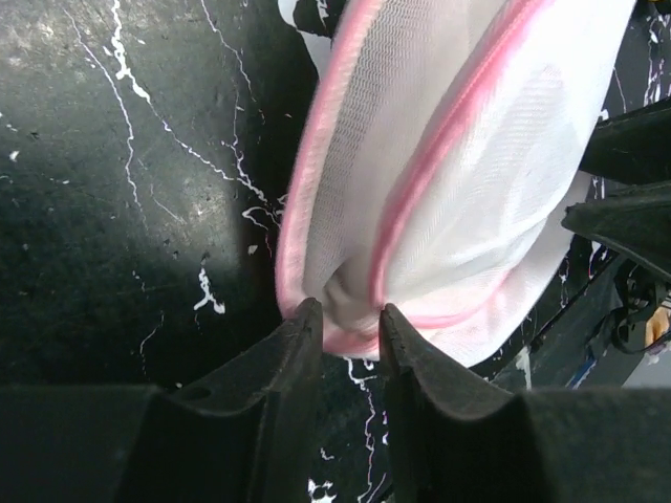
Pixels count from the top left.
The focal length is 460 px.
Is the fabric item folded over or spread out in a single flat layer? Folded over
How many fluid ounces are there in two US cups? There are 16 US fluid ounces in two US cups.
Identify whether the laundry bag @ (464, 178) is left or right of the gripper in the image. right
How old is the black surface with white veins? Can't tell from the photo
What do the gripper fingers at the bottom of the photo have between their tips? They have the pink-trimmed edge of a white mesh item between their tips.
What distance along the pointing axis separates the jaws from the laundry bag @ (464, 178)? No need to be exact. approximately 0.03 metres
